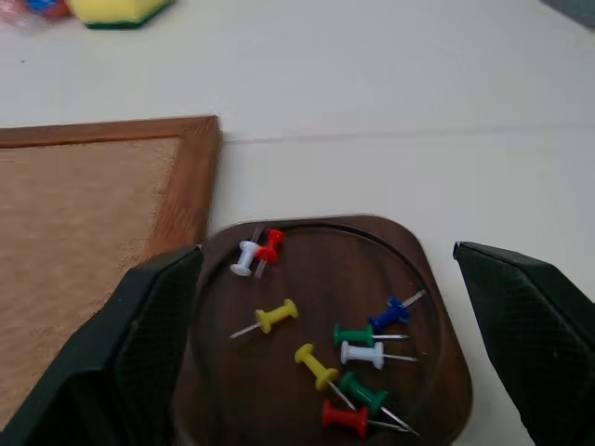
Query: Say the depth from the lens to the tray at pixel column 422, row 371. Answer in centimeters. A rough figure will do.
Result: Roughly 12 cm.
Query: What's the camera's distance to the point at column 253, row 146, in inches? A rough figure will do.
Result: 8 in or so.
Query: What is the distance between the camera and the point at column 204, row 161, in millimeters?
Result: I'd estimate 189 mm.
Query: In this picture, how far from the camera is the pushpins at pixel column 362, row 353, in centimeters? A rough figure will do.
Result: 12 cm.
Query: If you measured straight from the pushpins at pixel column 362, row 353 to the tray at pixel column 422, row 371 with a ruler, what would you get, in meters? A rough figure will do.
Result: I'd say 0.02 m.
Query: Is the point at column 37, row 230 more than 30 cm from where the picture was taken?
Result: no
